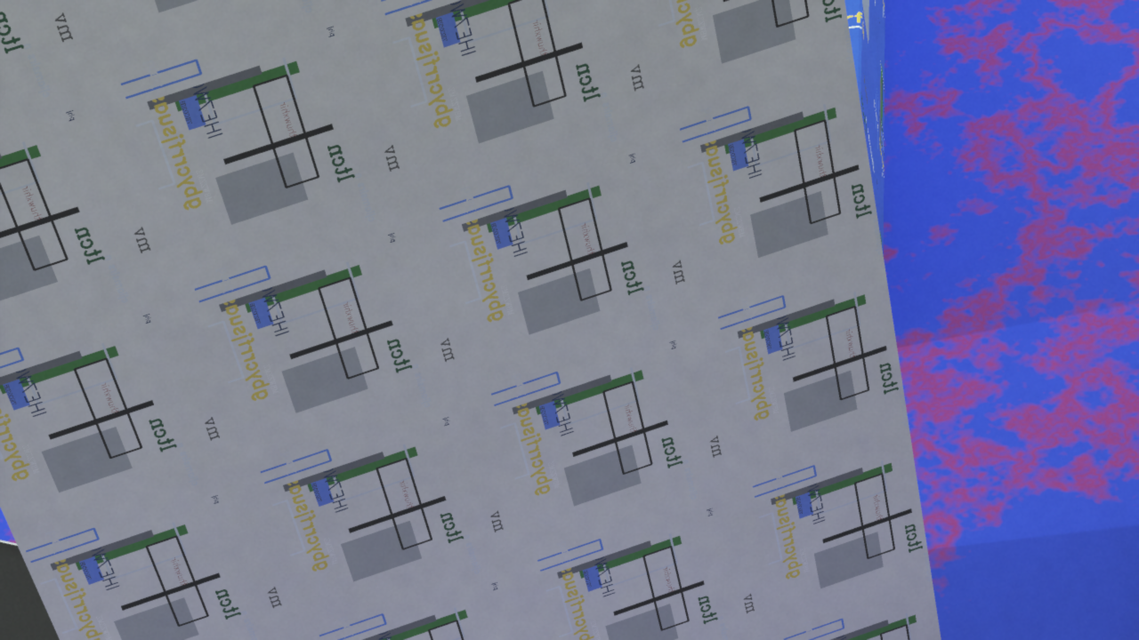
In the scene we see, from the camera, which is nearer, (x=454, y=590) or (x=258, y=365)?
(x=258, y=365)

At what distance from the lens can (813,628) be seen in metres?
0.702

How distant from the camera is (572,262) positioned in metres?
0.612

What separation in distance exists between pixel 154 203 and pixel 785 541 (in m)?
0.189

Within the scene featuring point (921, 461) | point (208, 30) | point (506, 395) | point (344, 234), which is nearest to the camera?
point (208, 30)

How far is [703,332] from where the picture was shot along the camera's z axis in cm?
63.5

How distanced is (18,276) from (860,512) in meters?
0.218

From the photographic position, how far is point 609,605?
678 millimetres

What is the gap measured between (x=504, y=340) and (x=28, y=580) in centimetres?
25.0

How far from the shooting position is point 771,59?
59.5cm

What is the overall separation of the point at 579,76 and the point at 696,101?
0.090 ft

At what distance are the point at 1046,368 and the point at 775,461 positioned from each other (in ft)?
0.570

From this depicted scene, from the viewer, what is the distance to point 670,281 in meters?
0.623

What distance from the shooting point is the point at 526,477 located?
646 millimetres

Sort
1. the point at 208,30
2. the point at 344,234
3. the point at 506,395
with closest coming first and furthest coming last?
the point at 208,30 → the point at 344,234 → the point at 506,395

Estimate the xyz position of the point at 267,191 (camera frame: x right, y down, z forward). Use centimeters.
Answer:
(-6.1, -2.6, 57.9)

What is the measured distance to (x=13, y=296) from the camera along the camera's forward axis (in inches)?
22.72

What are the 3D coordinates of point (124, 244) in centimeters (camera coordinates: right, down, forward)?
(-9.0, -1.5, 57.7)

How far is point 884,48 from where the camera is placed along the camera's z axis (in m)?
0.942

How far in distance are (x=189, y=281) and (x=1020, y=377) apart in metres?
0.307

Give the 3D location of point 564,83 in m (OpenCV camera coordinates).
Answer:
(-0.001, -0.049, 0.583)

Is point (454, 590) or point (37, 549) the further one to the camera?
point (454, 590)
